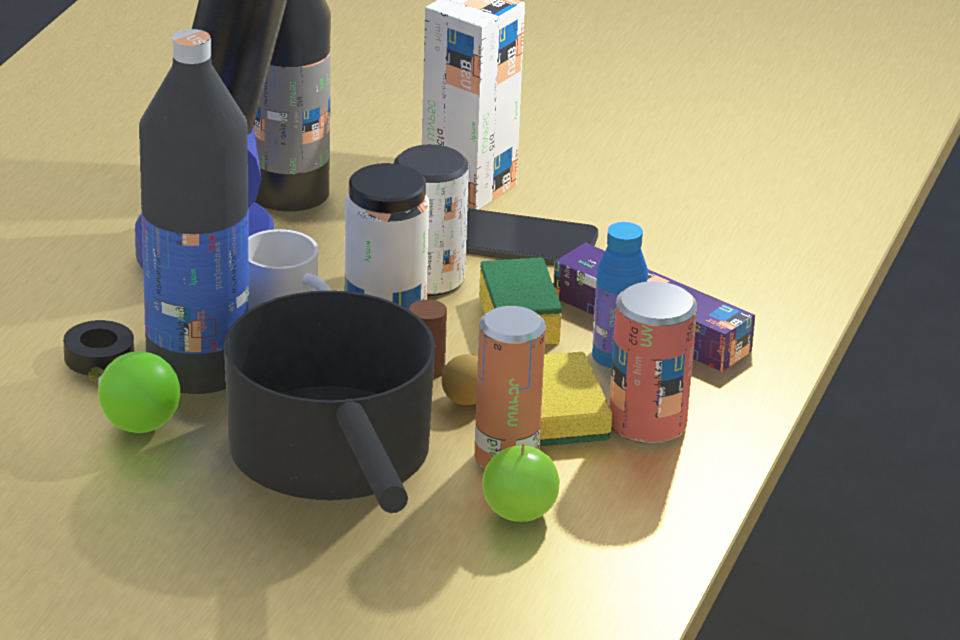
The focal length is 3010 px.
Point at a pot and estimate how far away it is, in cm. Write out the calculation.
Location: (330, 366)
Endpoints: (226, 393), (431, 405)
Span in pixels = √((431 - 226)² + (405 - 393)²) = 205 px
Actual span ≈ 16.4 cm
Depth = focal length · actual span / span in pixels = 3010 · 16.4 / 205 = 240.8 cm
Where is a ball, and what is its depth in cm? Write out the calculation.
Location: (461, 379)
Endpoints: (458, 403), (460, 355)
Span in pixels = √((460 - 458)² + (403 - 355)²) = 48 px
Actual span ≈ 4.0 cm
Depth = focal length · actual span / span in pixels = 3010 · 4.0 / 48 = 250.8 cm
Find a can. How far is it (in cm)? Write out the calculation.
Location: (652, 362)
Endpoints: (647, 443), (658, 282)
Span in pixels = √((658 - 647)² + (443 - 282)²) = 161 px
Actual span ≈ 13.4 cm
Depth = focal length · actual span / span in pixels = 3010 · 13.4 / 161 = 250.5 cm
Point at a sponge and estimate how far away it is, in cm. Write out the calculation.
Location: (572, 402)
Endpoints: (542, 398), (605, 398)
Span in pixels = 605 - 542 = 63 px
Actual span ≈ 5.2 cm
Depth = focal length · actual span / span in pixels = 3010 · 5.2 / 63 = 248.4 cm
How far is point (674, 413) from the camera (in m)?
2.47
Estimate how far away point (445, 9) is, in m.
2.74
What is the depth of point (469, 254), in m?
2.74
